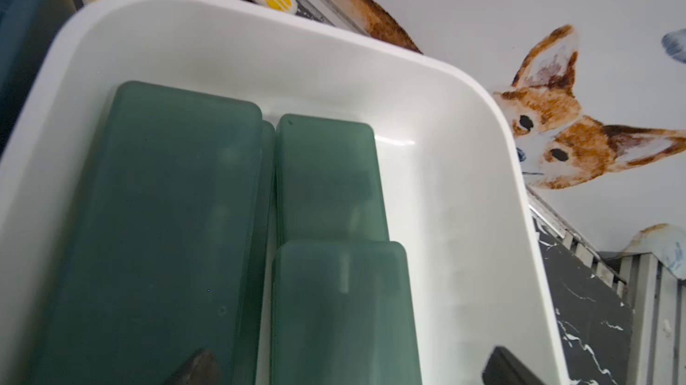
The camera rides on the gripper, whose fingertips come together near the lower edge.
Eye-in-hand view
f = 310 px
Q: which one closer to gripper, the white storage box @ (189, 39) or the green case @ (346, 381)?
A: green case
